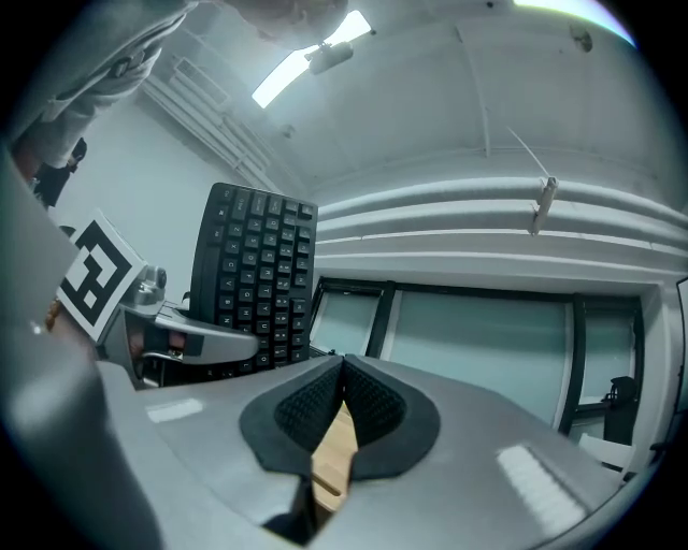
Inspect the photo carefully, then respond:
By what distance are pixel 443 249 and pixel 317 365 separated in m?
1.301

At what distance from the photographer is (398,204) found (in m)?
0.891

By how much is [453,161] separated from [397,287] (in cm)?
144.6

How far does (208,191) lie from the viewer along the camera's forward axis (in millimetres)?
1562

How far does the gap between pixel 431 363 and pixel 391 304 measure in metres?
0.616

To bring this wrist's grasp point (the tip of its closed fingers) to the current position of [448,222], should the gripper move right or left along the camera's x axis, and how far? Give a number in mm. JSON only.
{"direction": "right", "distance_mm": 662}

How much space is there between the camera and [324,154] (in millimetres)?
1811

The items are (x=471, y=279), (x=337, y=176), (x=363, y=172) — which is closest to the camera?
(x=471, y=279)

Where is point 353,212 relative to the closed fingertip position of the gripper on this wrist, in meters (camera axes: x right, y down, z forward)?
(0.076, -0.480, 0.967)

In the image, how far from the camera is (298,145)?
1736mm

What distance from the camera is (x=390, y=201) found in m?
0.891

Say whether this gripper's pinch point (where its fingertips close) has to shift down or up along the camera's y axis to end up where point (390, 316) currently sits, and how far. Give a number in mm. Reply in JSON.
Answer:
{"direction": "down", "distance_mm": 341}

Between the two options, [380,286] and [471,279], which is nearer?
[471,279]

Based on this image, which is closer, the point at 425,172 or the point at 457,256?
the point at 457,256

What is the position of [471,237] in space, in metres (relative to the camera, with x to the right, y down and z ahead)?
(0.880, -0.247, 0.928)

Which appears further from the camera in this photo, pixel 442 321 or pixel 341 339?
pixel 341 339

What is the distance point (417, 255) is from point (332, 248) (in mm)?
864

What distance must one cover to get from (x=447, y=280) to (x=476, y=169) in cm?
115.6

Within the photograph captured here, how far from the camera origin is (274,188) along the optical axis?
205.8 cm

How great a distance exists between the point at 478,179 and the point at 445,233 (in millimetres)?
462

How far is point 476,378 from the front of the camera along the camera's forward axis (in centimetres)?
85.7

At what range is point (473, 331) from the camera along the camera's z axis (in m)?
1.023

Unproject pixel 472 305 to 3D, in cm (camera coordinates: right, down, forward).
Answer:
(105.7, 26.0, 110.5)

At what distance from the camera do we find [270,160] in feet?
6.250

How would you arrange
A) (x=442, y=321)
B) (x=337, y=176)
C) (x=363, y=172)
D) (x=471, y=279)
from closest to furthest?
(x=471, y=279) < (x=442, y=321) < (x=363, y=172) < (x=337, y=176)

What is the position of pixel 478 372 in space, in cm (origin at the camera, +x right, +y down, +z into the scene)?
(99.6, 72.3, 86.9)

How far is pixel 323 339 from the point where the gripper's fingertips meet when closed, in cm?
179.0
